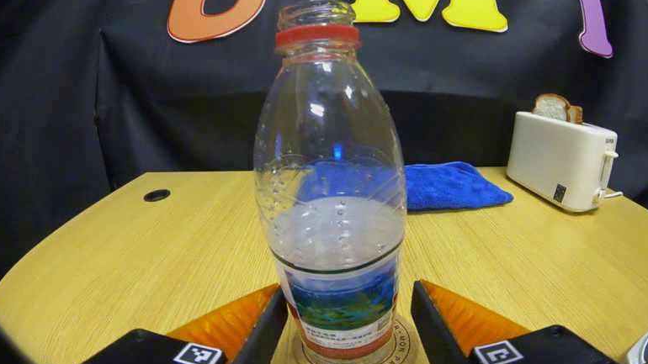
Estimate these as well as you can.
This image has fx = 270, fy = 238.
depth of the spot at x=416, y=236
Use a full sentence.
The spot at x=416, y=236 has a depth from the camera of 28.6 centimeters.
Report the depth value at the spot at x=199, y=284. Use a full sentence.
The distance between the lens and the spot at x=199, y=284 is 21.8 centimeters.
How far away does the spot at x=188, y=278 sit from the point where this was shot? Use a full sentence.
The spot at x=188, y=278 appears at a camera distance of 22.5 centimeters.
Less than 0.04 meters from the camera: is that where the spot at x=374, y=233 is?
no
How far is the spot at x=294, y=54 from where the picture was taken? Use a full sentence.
The distance between the lens and the spot at x=294, y=54 is 8.4 centimeters.
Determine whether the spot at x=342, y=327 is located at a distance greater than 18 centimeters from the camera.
no
